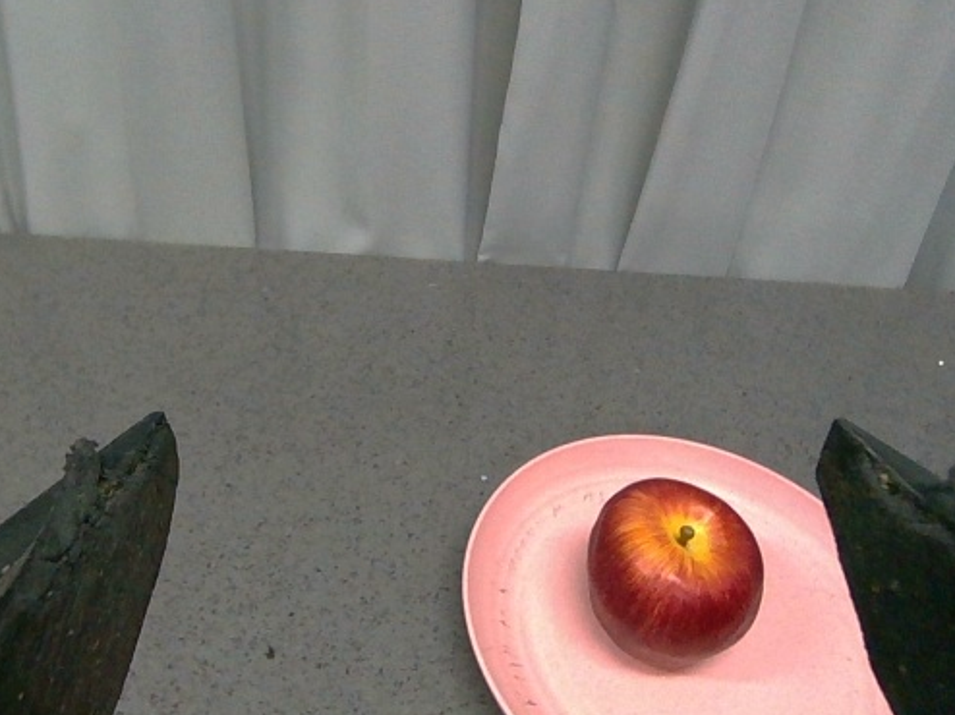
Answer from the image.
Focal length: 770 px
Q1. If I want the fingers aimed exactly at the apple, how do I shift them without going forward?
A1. Right: 10.1 cm, then down: 20.4 cm.

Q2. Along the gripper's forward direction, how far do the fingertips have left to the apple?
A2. 15.5 cm.

